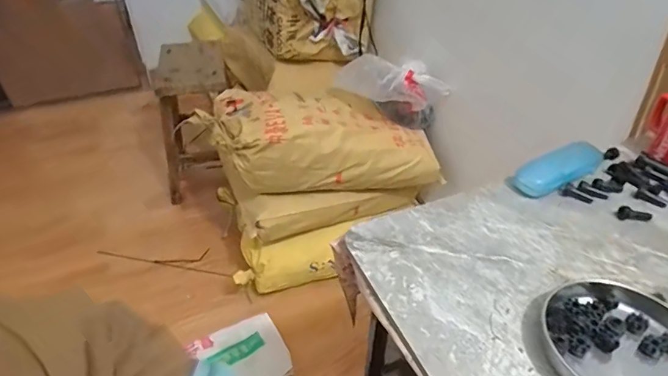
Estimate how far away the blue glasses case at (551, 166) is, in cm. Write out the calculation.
Edge pixels: (516, 189), (599, 149)
Physical span ≈ 12.9 cm
Apparent span = √((599 − 516)² + (189 − 149)²) = 92 px
Focal length ≈ 440 px
Distance from the camera = focal length × physical span ÷ apparent span = 440 × 12.9 ÷ 92 = 61.7 cm
